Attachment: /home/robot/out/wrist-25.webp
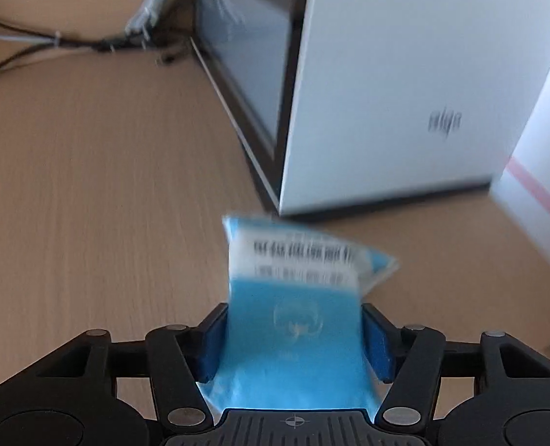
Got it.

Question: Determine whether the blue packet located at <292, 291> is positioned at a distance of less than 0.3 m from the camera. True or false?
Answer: true

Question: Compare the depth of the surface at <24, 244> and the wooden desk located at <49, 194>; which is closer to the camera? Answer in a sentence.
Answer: The surface at <24, 244> is closer.

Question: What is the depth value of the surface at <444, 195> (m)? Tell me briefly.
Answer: Close to 0.262 m.

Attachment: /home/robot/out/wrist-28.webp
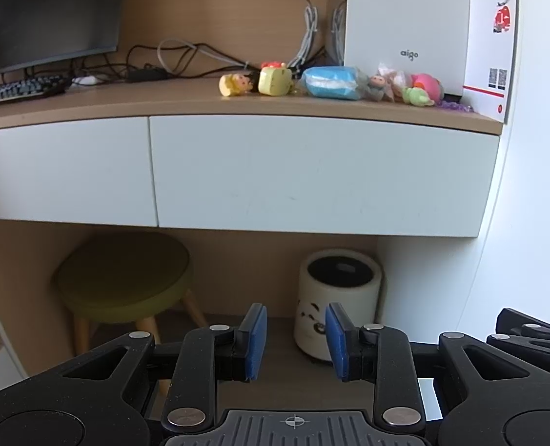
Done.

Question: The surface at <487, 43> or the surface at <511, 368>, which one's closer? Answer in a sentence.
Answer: It's the surface at <511, 368>.

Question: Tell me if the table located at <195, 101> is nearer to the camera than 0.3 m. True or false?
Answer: false

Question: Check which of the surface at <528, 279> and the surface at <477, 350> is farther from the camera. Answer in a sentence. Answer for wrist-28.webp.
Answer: I think the surface at <528, 279>.

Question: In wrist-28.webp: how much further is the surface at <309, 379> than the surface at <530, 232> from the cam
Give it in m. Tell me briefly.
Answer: 0.622 m more distance.

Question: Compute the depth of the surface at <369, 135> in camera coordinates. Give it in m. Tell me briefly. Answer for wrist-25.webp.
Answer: About 0.196 m from the camera.

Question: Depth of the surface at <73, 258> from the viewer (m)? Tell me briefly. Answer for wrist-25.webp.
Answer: Looks like 0.200 m.

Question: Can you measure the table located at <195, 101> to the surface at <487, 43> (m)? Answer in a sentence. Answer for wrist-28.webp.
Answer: It comes to 0.416 m.

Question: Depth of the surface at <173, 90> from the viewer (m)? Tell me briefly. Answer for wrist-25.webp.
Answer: Maybe 0.362 m.

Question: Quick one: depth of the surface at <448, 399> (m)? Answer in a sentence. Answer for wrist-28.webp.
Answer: I'd say 0.072 m.

